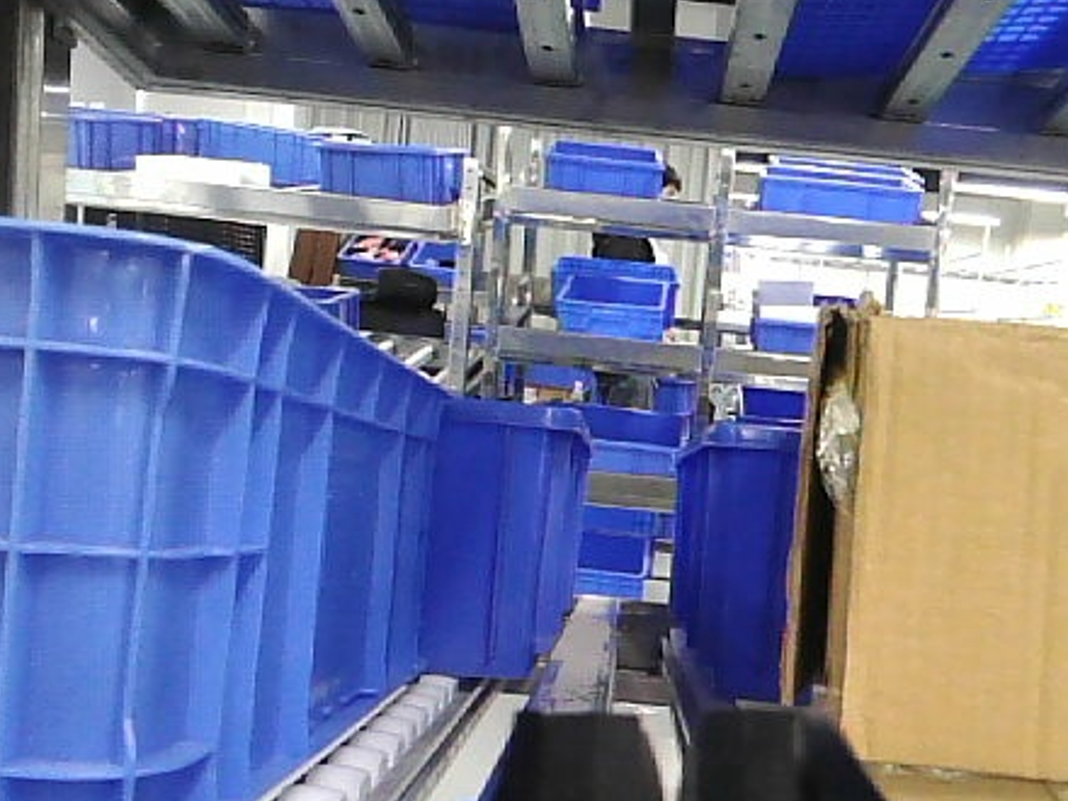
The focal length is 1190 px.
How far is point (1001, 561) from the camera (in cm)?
41.0
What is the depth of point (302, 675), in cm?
42.9
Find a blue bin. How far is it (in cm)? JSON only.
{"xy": [736, 486], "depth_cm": 74.4}
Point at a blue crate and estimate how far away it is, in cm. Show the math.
Location: (510, 457)
Edges: (490, 676), (518, 403)
Size in pixels = √((518 − 490)² + (676 − 403)²) = 274 px
Actual size ≈ 17.0 cm
Distance from the camera = focal length × actual size ÷ size in pixels = 1190 × 17.0 ÷ 274 = 73.8 cm
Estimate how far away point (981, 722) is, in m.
0.405
